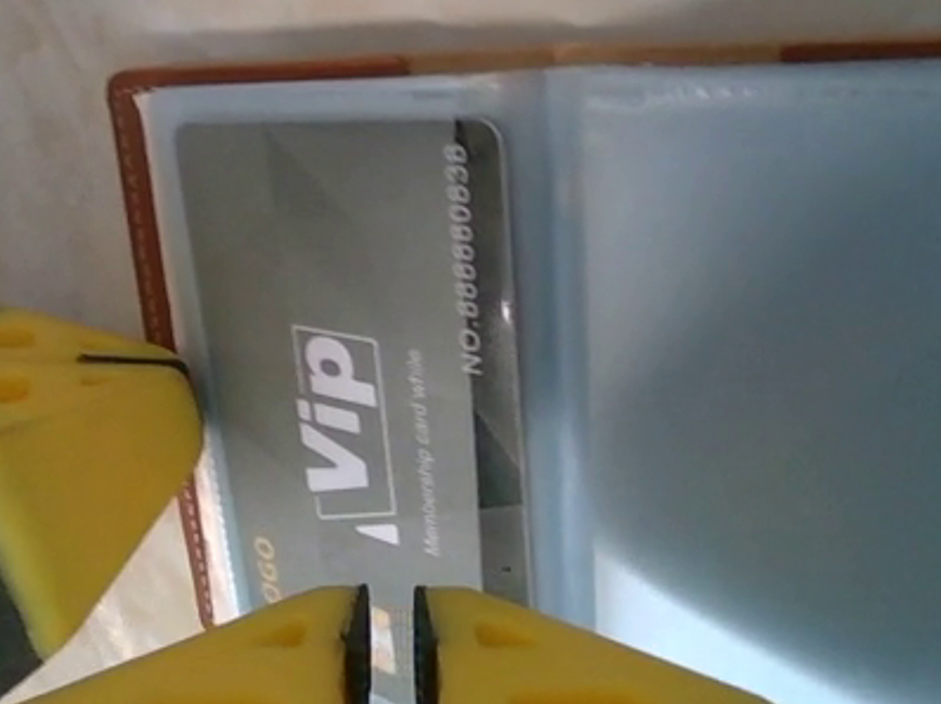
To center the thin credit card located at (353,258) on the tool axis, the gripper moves 0.2 in left and 1.0 in up.
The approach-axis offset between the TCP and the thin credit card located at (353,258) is 1.4 in.
